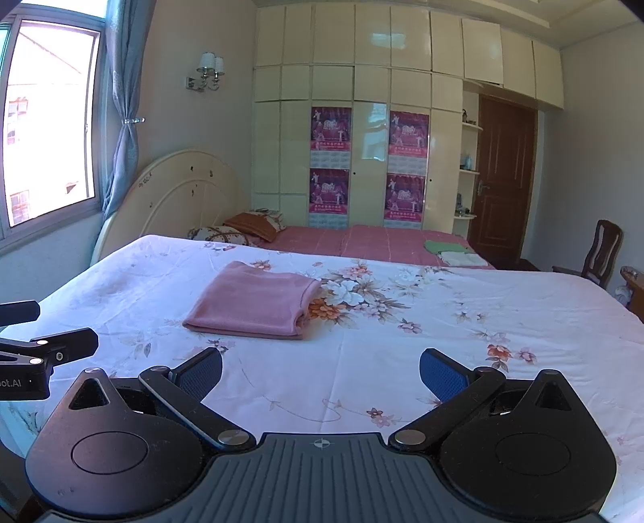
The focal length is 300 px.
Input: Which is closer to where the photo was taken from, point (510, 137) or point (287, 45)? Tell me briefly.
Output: Depth-wise, of point (510, 137) and point (287, 45), the nearer is point (287, 45).
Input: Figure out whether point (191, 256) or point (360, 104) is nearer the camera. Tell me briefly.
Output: Between point (360, 104) and point (191, 256), the one closer to the camera is point (191, 256).
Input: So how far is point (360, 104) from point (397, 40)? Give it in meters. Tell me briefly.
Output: The distance from point (360, 104) to point (397, 40) is 0.83 m.
